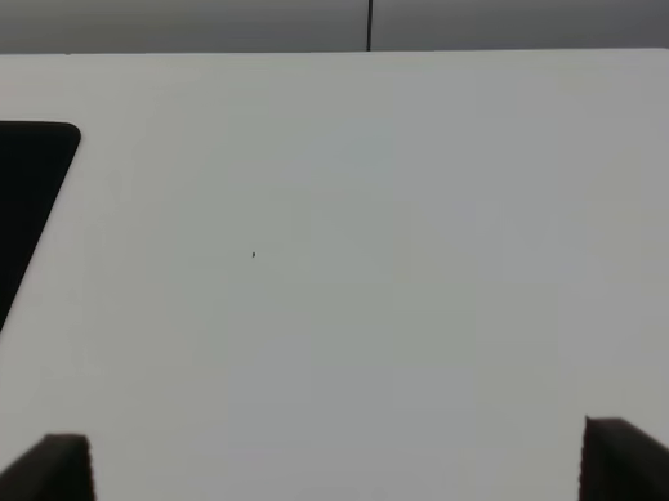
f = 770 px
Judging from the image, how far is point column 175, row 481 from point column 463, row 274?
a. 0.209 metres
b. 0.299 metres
a

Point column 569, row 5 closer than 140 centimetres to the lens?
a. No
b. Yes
b

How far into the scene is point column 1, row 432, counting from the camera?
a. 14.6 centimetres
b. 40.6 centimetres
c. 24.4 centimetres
b

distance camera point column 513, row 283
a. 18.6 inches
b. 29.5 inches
a

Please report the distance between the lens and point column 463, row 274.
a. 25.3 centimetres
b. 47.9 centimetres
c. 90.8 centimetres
b

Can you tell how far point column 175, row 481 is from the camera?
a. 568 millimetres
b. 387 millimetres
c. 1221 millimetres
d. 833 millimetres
b

